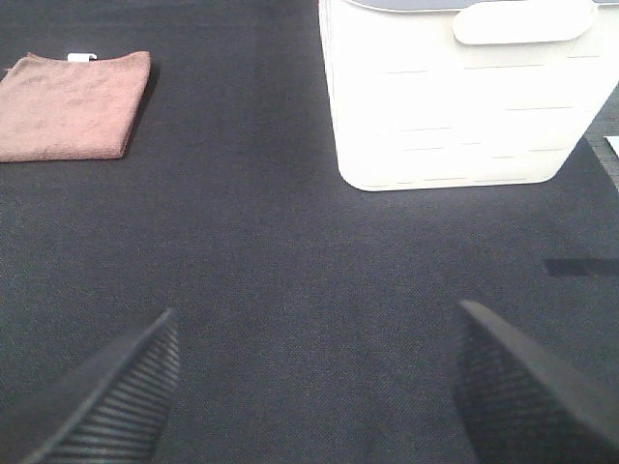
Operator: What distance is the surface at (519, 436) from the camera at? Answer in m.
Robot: 0.086 m
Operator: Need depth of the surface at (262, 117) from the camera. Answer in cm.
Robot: 54.3 cm
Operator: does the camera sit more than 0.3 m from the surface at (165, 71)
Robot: yes
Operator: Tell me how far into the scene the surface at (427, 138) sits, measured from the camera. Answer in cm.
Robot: 41.1 cm
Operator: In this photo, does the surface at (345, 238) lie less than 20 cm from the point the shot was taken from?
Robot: no
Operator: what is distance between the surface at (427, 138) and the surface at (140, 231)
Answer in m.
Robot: 0.268 m
